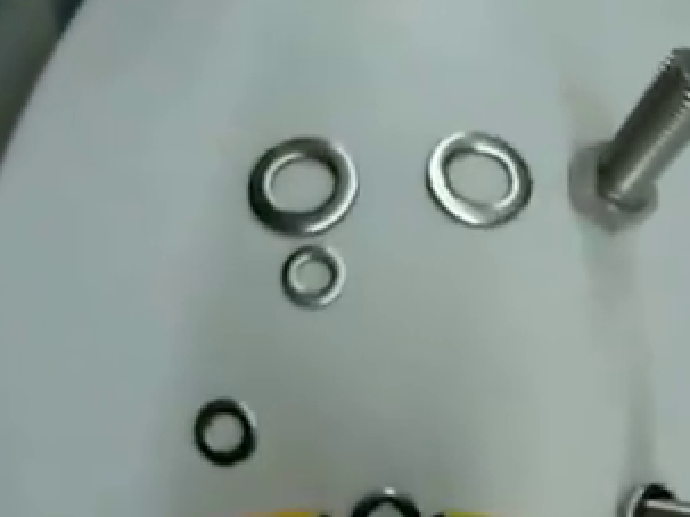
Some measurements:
lens-to-surface at x=663, y=386 distance: 4.8 inches
camera range to the large washer at x=306, y=187: 6.1 inches
further back: the surface at x=53, y=381 or the large bolt at x=656, y=135: The surface at x=53, y=381
depth at the surface at x=351, y=183: 6.0 inches
